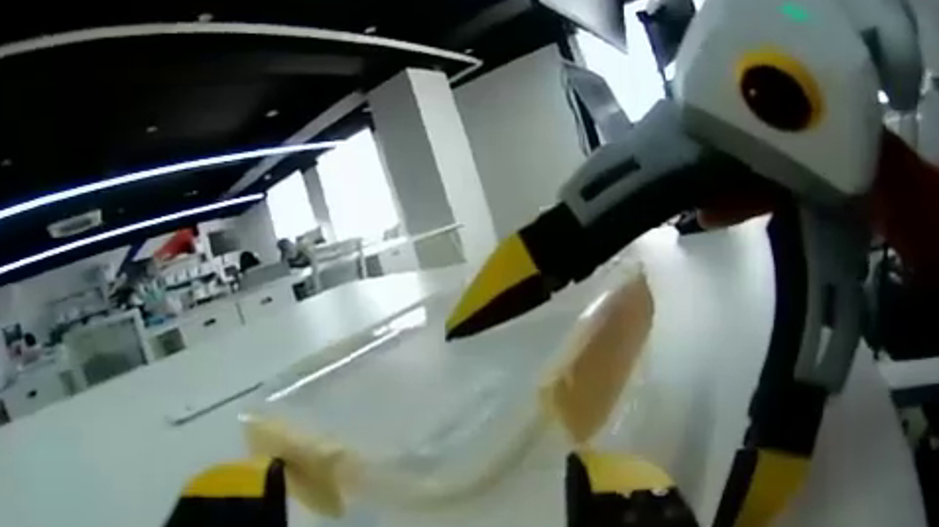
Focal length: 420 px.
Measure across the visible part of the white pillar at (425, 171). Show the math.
Actual span ≈ 103.1 cm
Edges: (389, 183), (470, 157)
Apparent span = √((470 - 389)² + (183 - 157)²) = 85 px
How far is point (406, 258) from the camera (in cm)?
350.3
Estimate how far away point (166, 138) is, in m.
4.061
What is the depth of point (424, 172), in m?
4.729
